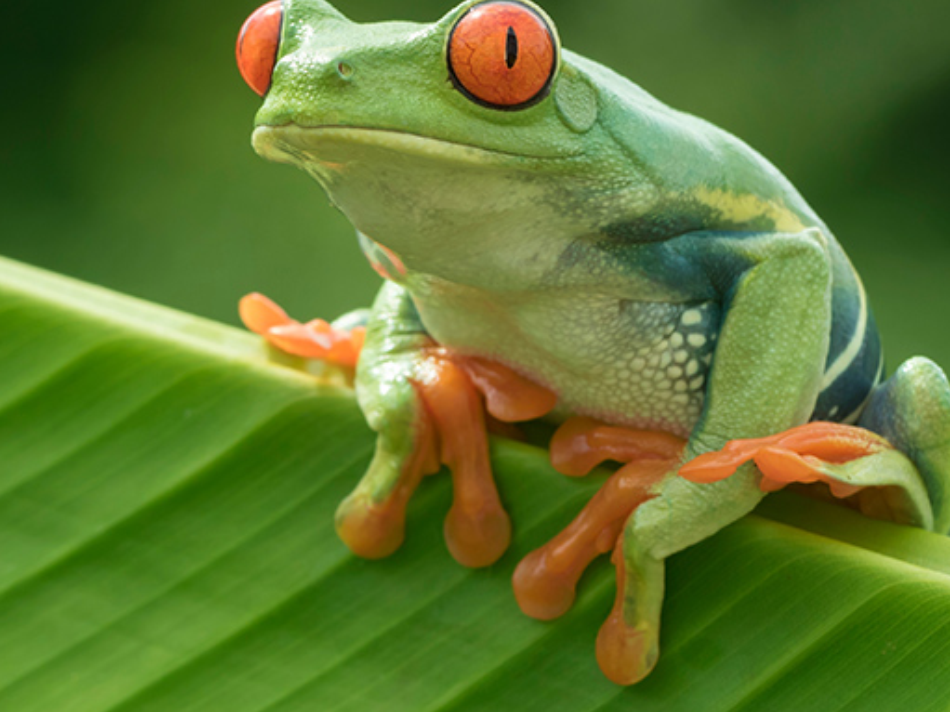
What's the real length of the frog at (582, 303), longest dimension?
(a) 55 mm
(b) 80 mm
Answer:
(a)
From this vantage point, how far off is the frog at (582, 303)?
(a) 125 mm
(b) 262 mm
(c) 59 mm
Answer:
(a)
